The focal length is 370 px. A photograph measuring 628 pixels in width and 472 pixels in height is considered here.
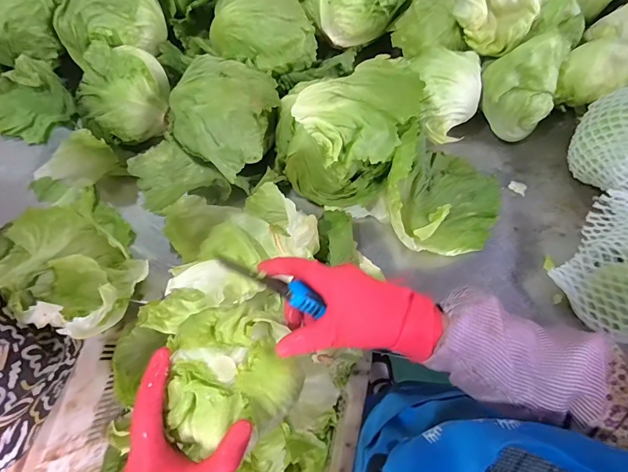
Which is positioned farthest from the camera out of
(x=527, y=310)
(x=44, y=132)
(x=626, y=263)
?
(x=44, y=132)

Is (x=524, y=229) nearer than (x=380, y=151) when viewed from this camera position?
No

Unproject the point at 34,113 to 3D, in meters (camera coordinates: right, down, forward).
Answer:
(-0.481, -0.210, 0.641)

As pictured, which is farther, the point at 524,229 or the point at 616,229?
the point at 524,229

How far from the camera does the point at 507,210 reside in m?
0.58

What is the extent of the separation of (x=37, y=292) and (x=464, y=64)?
26.75 inches

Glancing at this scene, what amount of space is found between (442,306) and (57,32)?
687 mm

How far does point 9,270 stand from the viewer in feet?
1.64

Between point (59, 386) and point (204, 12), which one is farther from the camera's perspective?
point (204, 12)

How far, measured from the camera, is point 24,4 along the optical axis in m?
0.57

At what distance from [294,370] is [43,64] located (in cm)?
65.6

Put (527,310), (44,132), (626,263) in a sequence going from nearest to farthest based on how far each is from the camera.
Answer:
(626,263) → (527,310) → (44,132)

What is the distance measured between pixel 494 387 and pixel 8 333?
21.79 inches

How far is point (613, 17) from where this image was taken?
0.62 m

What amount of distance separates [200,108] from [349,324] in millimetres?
342

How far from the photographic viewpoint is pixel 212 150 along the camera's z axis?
490 mm

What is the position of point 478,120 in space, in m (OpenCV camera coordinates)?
(0.265, -0.186, 0.603)

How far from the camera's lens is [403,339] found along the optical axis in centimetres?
29.2

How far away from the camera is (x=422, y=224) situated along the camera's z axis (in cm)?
57.2

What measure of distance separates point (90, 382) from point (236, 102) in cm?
52.3

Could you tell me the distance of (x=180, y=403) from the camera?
28.5cm

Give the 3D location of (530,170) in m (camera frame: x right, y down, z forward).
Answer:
(0.351, -0.106, 0.605)

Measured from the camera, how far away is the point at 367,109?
0.50 metres
